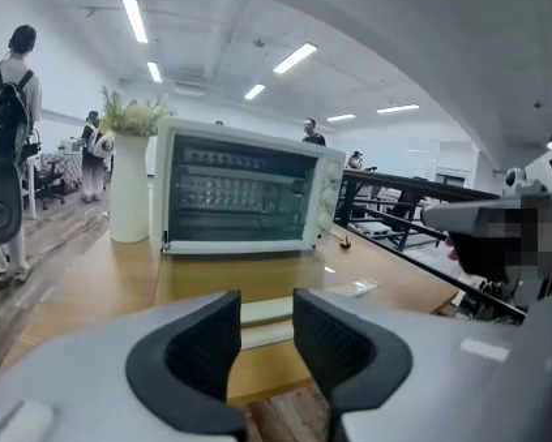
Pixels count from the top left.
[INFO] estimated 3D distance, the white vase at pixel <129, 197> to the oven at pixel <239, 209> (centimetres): 24.2
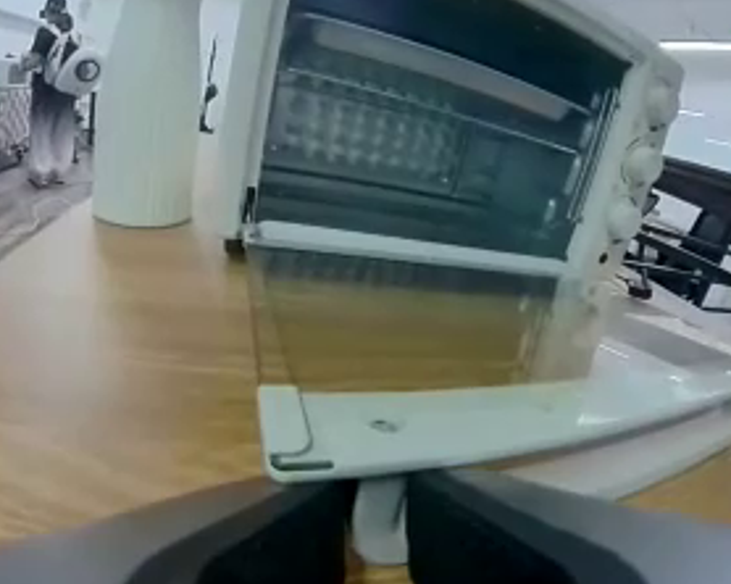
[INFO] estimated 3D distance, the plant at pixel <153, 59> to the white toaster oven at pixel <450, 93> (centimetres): 24.3
